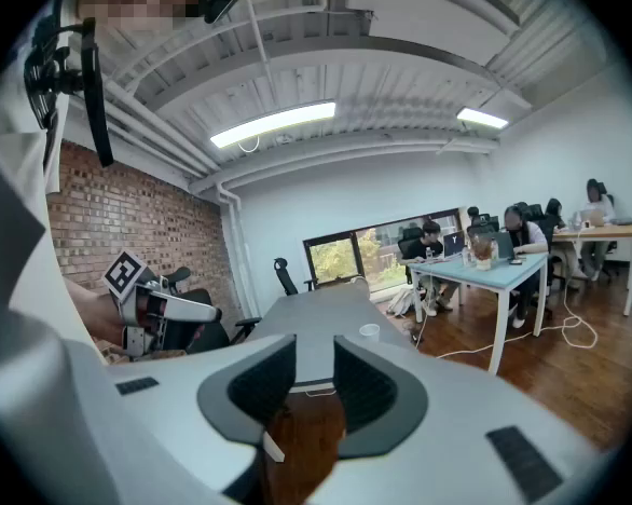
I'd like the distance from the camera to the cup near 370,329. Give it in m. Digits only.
0.596
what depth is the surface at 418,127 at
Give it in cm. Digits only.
244.1
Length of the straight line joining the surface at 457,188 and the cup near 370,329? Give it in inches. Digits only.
164.5
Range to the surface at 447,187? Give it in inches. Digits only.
113.4
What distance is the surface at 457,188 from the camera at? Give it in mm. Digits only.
2888
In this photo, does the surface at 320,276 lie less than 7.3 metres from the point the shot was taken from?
Yes.
